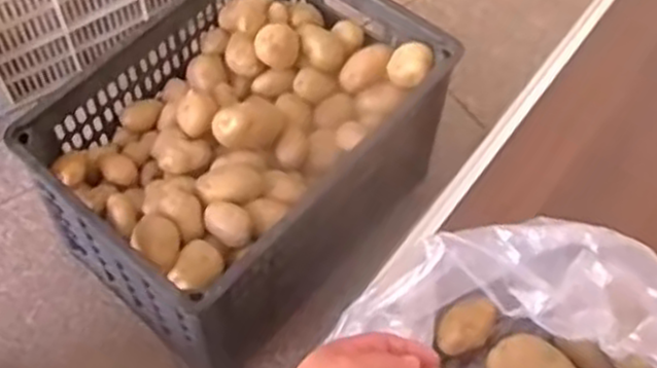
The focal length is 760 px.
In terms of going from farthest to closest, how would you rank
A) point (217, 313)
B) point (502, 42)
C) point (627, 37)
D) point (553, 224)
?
point (502, 42) → point (627, 37) → point (217, 313) → point (553, 224)

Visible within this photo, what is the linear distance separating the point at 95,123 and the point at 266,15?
0.274 meters

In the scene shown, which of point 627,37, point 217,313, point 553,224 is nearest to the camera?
point 553,224

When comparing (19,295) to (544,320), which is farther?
(19,295)

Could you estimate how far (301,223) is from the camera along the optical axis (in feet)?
2.958

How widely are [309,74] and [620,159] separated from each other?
39.5 centimetres

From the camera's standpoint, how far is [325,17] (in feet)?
3.544

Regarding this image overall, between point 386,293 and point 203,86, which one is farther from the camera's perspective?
point 203,86

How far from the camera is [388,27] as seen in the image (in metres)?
1.039

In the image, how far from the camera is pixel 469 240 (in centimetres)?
68.3

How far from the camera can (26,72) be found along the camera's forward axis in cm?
118.2

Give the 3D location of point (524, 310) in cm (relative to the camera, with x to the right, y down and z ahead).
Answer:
(17.5, 11.4, 72.1)

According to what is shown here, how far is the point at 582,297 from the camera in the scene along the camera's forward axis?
68.7 centimetres

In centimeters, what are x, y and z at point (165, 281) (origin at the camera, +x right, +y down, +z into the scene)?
(-17.8, 10.6, 82.0)

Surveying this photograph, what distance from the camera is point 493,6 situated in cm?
137.3

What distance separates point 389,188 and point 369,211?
42 millimetres

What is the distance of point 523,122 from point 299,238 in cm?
30.0

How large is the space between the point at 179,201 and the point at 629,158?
520 millimetres

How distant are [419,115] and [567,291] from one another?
0.362 m

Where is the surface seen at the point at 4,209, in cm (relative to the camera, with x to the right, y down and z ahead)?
(-50.2, 4.0, 113.6)

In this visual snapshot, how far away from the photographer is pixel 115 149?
1006 mm

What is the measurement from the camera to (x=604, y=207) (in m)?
0.885

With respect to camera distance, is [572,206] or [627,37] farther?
[627,37]
